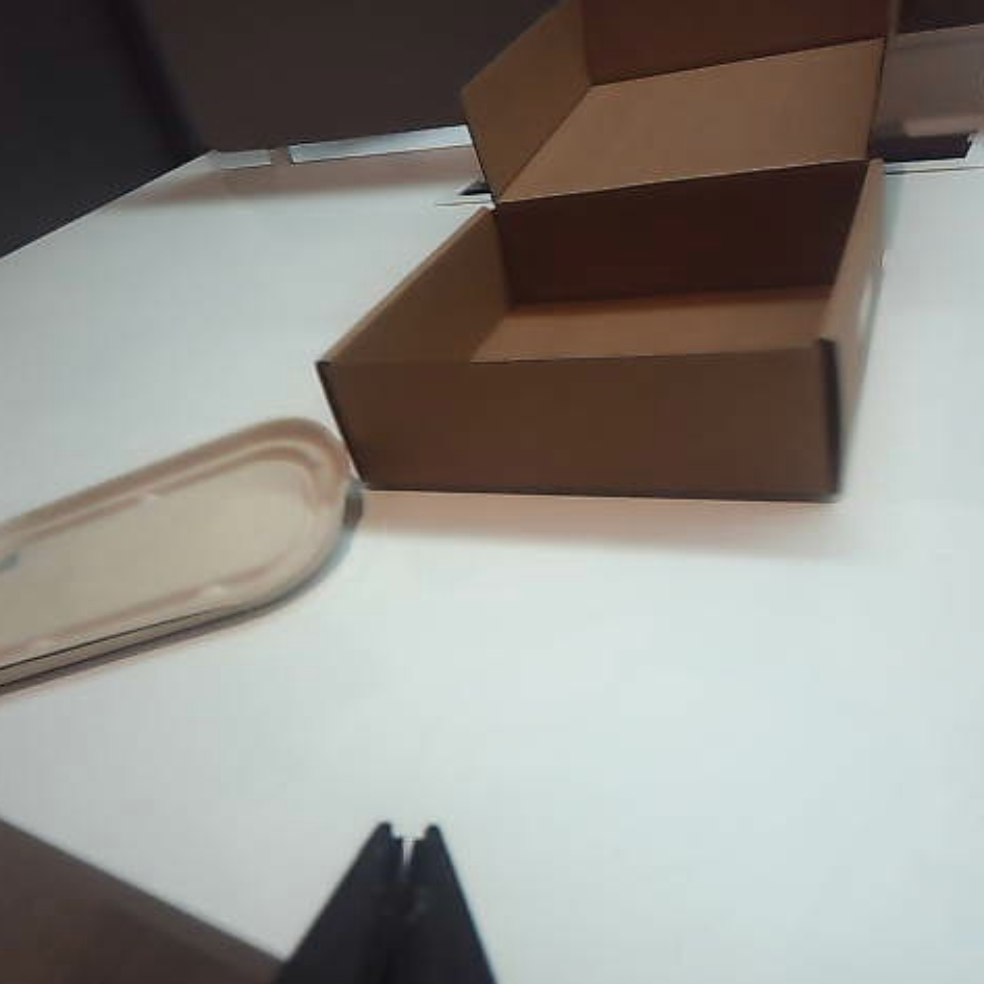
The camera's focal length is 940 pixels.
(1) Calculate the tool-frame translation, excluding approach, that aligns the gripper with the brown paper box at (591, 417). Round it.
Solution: Shift 4 centimetres right and 8 centimetres down.
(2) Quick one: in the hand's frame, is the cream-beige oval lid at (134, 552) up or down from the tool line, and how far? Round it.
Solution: Go 15 centimetres down.
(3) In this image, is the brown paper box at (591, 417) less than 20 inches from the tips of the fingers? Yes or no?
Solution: Yes.
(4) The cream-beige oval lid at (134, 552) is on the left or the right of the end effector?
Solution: Easy: left.
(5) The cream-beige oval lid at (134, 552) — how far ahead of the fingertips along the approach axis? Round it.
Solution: 27 centimetres more.
